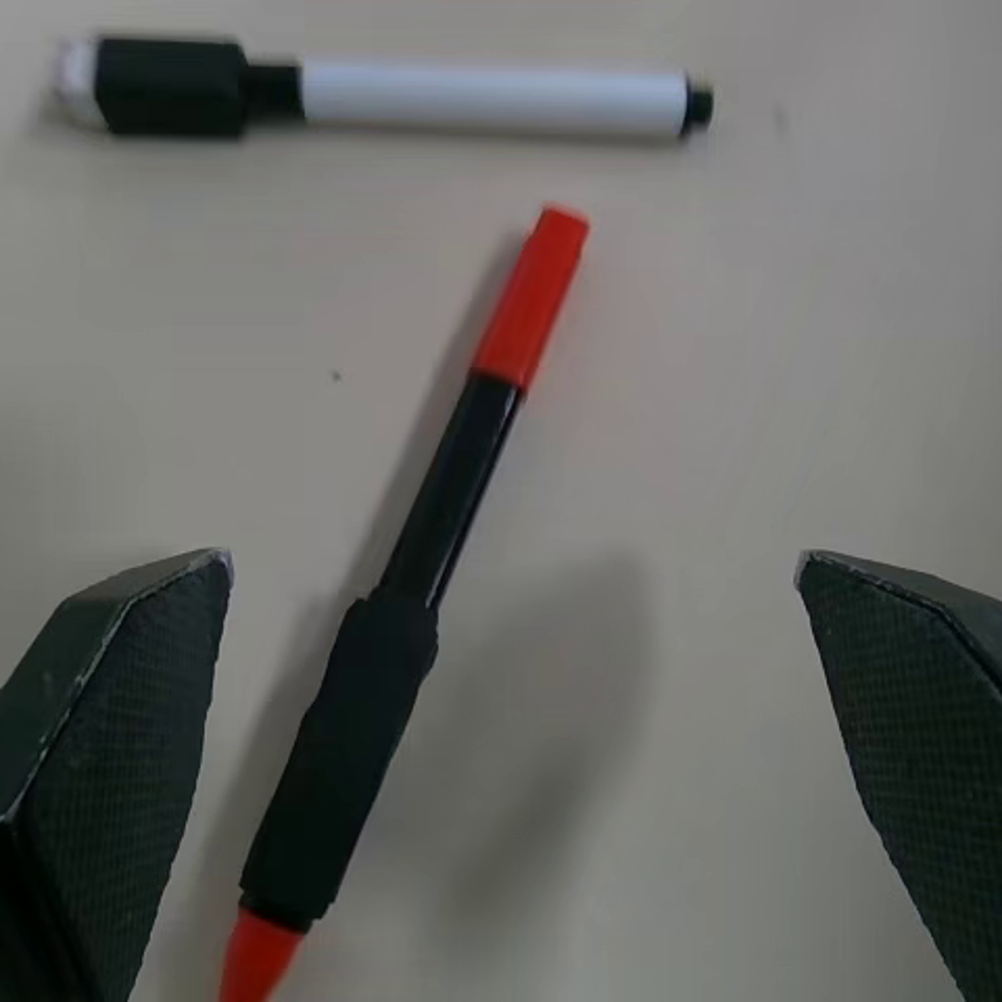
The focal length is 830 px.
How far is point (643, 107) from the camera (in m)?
0.139
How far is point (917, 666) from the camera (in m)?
0.076
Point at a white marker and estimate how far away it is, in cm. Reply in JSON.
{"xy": [120, 84], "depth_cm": 13.1}
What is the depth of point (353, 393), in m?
0.130
